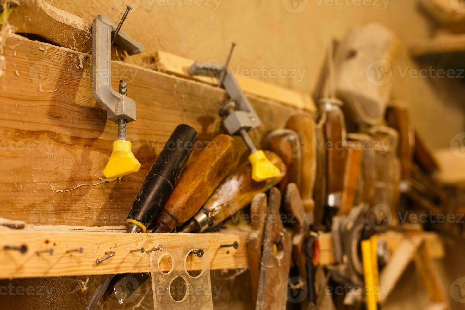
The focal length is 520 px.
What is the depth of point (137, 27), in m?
0.65
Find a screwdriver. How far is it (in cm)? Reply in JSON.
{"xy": [187, 198], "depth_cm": 56.8}
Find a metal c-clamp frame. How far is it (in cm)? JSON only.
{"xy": [110, 96], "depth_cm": 52.5}
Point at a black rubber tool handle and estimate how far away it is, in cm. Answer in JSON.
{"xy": [163, 176], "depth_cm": 55.6}
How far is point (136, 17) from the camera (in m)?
0.65
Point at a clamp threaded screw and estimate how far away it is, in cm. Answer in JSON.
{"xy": [122, 120], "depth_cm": 53.0}
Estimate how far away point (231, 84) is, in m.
0.68
